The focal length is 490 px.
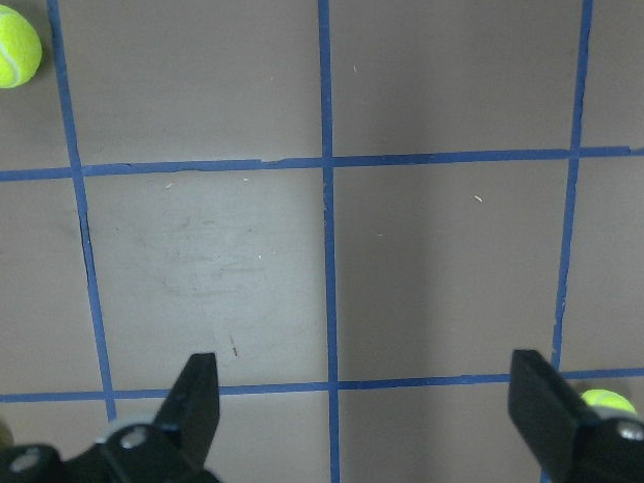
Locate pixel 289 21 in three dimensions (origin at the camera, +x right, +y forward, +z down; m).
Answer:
(-0.029, 0.437, -0.198)

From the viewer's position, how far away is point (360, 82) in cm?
44.9

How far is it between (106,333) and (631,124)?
562 mm

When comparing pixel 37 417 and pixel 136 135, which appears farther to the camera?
pixel 37 417

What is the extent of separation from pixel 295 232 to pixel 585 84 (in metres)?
0.308

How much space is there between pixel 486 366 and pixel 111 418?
40.9cm

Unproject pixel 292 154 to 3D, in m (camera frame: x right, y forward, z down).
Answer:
(-0.028, 0.465, -0.083)

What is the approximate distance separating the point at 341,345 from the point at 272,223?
0.485ft

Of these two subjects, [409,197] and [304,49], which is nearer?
[304,49]

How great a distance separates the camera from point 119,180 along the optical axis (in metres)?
0.468

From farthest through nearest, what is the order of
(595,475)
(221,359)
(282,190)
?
(221,359) → (282,190) → (595,475)

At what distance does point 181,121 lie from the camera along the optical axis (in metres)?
0.456

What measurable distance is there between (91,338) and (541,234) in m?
0.472

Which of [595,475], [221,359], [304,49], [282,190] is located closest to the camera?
[595,475]

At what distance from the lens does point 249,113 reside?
1.495 ft

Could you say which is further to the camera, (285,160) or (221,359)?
(221,359)

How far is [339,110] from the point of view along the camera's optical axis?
455 millimetres

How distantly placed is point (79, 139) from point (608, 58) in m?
0.500

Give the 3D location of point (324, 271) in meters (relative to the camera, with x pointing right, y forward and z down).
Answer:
(0.003, 0.492, 0.031)

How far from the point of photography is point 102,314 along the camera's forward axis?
50.0cm

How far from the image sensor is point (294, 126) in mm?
458

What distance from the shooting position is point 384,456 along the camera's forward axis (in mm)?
544

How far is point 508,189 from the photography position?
47.5cm
